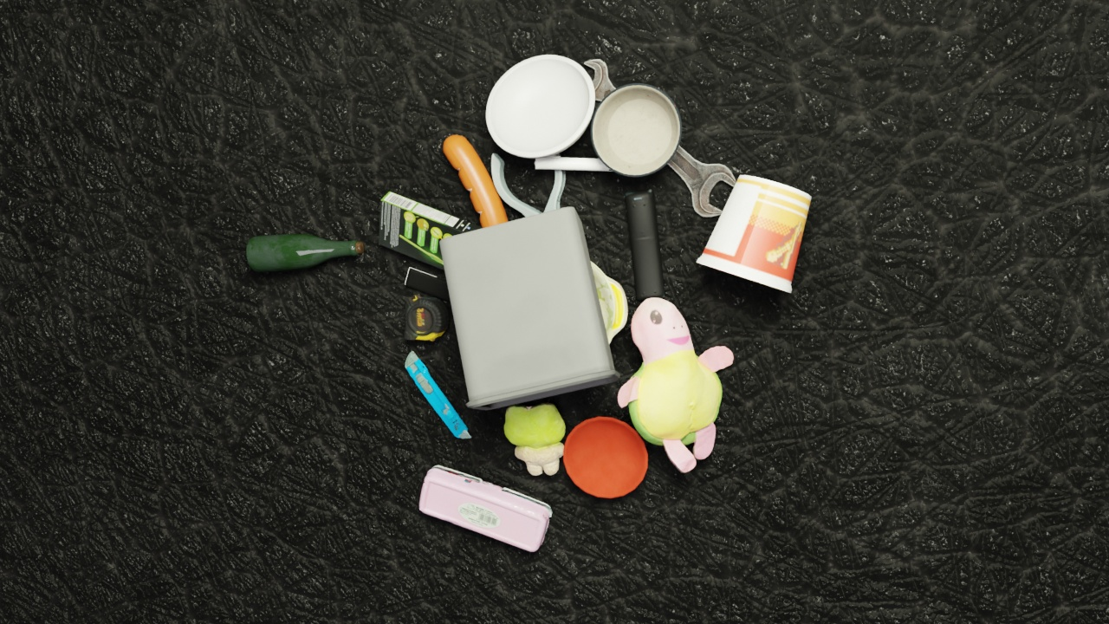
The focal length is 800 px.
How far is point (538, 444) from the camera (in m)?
1.140
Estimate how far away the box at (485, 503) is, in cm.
120.9
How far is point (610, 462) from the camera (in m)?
1.131
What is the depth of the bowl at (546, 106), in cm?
106.0
